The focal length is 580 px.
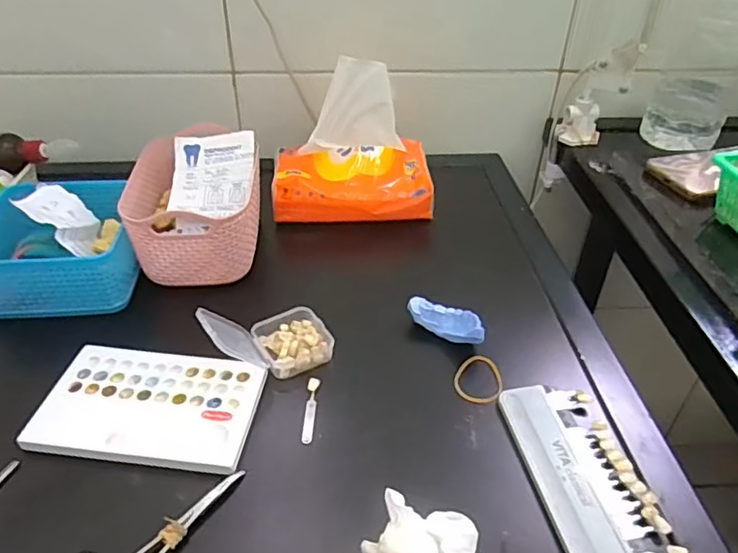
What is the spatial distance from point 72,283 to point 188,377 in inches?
5.66

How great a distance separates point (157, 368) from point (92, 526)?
12.6 centimetres

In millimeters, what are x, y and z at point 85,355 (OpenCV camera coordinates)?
(-226, 63, 459)

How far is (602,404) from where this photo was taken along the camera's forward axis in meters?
0.44

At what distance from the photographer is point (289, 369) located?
0.46m

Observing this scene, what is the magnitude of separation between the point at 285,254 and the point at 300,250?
0.062 ft

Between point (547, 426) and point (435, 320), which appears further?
point (435, 320)

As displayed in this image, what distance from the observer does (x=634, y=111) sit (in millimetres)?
704

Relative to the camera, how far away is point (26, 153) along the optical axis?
0.59m

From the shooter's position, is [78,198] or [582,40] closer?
[78,198]

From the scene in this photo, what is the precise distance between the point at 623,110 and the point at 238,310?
1.713ft

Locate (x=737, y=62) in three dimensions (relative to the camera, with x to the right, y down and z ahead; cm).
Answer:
(39.1, -22.7, 61.1)

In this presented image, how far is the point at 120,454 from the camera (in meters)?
0.40

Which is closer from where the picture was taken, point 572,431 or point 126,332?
point 572,431

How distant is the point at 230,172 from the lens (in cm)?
58.2

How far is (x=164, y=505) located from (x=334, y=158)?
372 millimetres

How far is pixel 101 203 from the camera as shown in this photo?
0.57 meters

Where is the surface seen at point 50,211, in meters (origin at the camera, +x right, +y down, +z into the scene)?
(-0.292, -0.059, 0.528)

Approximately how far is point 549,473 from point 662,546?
7.6 centimetres

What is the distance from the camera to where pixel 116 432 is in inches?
16.02

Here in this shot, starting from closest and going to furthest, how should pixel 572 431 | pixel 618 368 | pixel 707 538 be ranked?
pixel 707 538 → pixel 572 431 → pixel 618 368

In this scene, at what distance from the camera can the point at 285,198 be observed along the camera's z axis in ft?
1.99

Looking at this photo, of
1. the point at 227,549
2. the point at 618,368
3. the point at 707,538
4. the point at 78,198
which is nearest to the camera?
the point at 707,538
